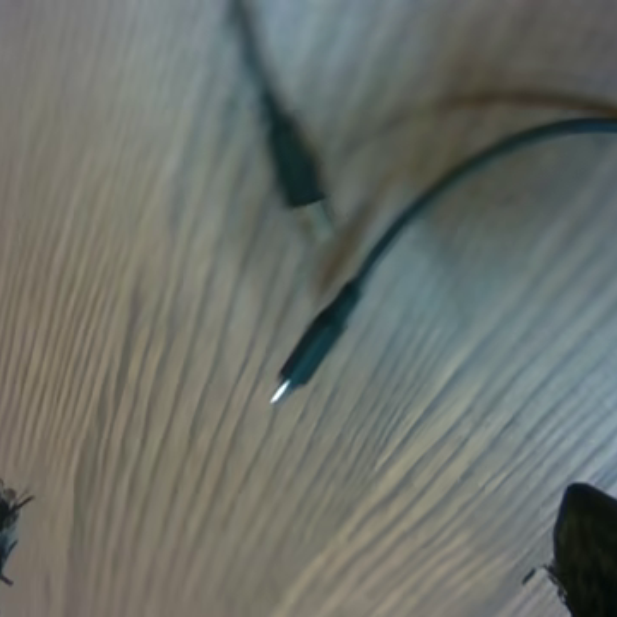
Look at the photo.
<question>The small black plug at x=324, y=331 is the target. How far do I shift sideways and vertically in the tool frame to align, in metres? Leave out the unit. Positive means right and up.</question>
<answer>(0.013, -0.025)</answer>
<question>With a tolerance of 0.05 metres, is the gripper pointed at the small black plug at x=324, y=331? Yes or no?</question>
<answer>Yes</answer>
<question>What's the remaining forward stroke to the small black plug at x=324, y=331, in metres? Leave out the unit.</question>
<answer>0.115</answer>
